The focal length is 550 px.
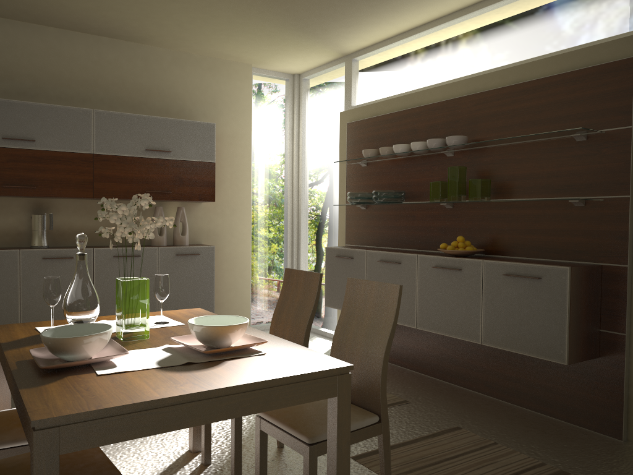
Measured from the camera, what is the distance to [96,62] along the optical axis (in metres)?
5.15

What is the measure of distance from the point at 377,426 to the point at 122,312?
3.77 ft

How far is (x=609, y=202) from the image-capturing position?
330cm

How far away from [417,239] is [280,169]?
234 cm

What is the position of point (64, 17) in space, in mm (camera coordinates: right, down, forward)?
(-2158, -1882, 4696)

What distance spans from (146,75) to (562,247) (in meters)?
4.12

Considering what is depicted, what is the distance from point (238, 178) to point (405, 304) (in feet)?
8.50

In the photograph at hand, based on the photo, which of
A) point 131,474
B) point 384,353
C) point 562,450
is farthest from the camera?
point 562,450

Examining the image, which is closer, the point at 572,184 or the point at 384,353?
the point at 384,353

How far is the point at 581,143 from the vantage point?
3437 millimetres

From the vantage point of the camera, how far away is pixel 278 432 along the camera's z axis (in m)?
2.24

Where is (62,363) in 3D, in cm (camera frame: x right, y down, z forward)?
(-86, 43, 186)

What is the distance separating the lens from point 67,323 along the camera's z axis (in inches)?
102

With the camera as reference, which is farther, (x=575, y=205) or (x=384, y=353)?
(x=575, y=205)

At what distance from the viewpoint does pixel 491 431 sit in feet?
11.1

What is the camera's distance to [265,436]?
2371mm

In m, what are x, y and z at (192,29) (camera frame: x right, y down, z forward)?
(-1.12, -1.88, 4.97)

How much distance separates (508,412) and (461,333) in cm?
61

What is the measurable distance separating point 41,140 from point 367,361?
3.64 metres

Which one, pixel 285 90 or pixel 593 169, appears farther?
pixel 285 90

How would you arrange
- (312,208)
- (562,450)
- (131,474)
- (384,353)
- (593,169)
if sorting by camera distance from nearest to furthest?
(384,353) → (131,474) → (562,450) → (593,169) → (312,208)

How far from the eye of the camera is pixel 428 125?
4530 millimetres

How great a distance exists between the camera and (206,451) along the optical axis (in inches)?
113
